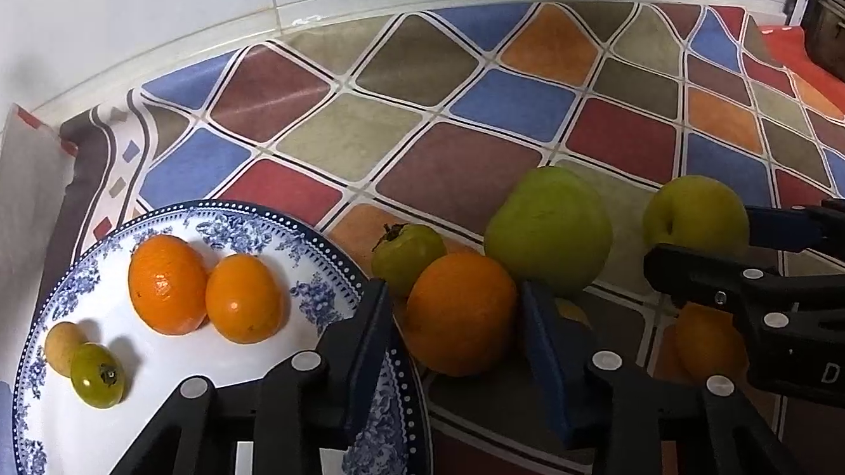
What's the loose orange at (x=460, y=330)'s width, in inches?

Around 1.4in across.

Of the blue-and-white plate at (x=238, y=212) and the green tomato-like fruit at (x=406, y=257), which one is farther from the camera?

I think the blue-and-white plate.

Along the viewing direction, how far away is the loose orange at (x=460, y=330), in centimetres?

Looks like 10.9cm.

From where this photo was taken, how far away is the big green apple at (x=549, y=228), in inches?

About 5.0in.

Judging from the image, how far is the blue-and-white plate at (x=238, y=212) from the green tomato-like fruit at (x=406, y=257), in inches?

Around 3.6in, point to point.

